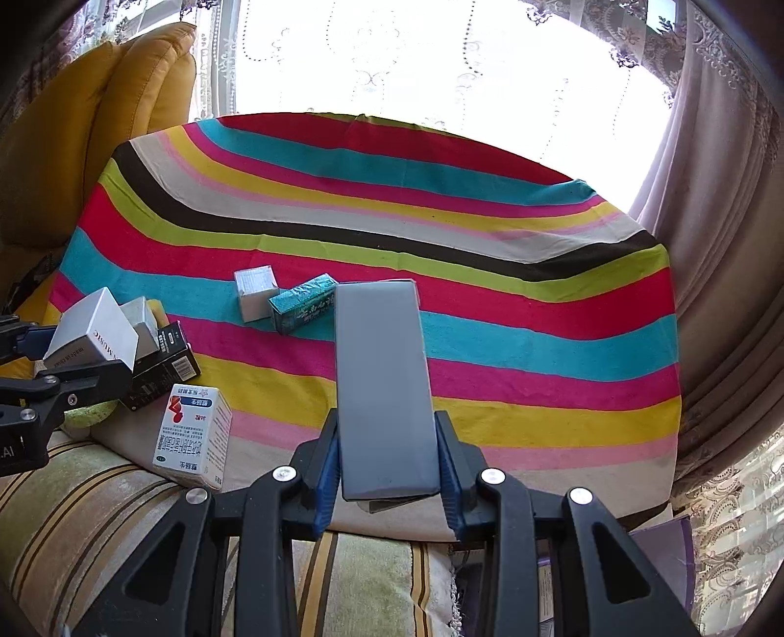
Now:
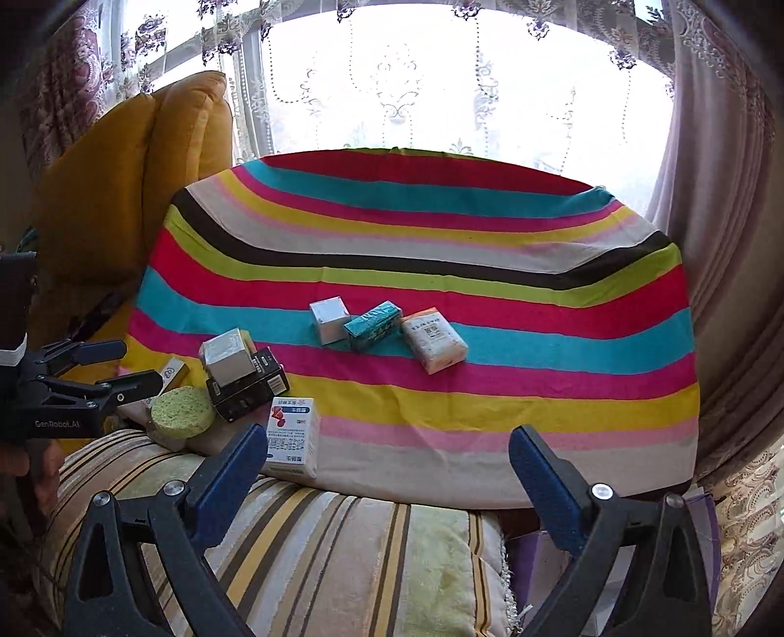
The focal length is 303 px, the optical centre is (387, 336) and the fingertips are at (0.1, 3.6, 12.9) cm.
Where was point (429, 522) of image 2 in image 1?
[360, 566]
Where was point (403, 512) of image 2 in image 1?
[326, 545]
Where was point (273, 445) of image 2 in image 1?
[166, 446]
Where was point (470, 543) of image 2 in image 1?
[412, 592]
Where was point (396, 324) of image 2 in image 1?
[333, 302]
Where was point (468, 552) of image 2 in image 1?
[410, 607]
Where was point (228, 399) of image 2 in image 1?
[128, 382]
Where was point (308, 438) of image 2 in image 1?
[208, 440]
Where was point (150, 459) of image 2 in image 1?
[51, 450]
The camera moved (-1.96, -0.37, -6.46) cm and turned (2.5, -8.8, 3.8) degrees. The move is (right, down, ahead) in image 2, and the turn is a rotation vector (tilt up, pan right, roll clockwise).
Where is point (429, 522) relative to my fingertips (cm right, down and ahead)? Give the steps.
In image 1: (360, 566)
Lens distortion: too large to triangulate
Estimated depth ≈ 20.4 cm
Right of the camera ≈ 3.3 cm
Down from the camera ≈ 14.6 cm
Offset = (right, down, depth) − fingertips = (3.3, 14.6, 20.4) − (0.1, 3.6, 12.9) = (3.2, 11.0, 7.5) cm
Between the fingers? no
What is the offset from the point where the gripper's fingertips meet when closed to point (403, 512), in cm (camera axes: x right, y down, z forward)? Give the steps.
In image 1: (326, 545)
Lens distortion: too large to triangulate
Estimated depth ≈ 21.3 cm
Right of the camera ≈ 1.2 cm
Down from the camera ≈ 14.2 cm
Offset = (right, down, depth) − fingertips = (1.2, 14.2, 21.3) − (0.1, 3.6, 12.9) = (1.1, 10.6, 8.4) cm
Between the fingers? no
